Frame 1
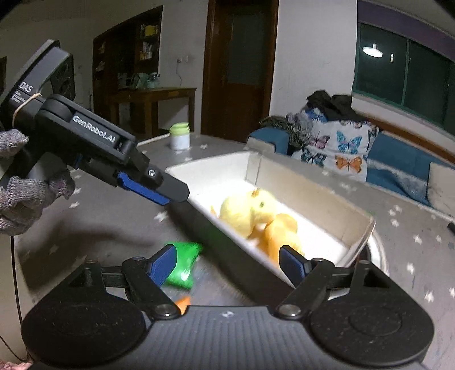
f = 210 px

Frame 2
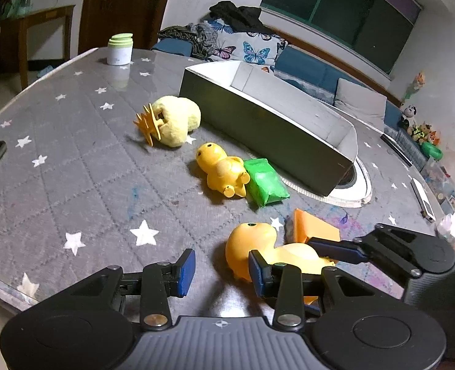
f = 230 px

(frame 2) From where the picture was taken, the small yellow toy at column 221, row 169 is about 0.2 metres away.
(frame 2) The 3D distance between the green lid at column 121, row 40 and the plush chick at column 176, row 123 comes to 0.4 metres.
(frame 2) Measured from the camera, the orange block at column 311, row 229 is 0.2 metres away.
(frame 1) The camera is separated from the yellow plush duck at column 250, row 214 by 0.3 metres.
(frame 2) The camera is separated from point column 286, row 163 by 0.3 metres.
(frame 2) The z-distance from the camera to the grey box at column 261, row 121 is 0.3 metres.
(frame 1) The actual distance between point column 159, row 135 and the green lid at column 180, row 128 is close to 2.7 metres.
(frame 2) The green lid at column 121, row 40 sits 0.4 metres from the camera.
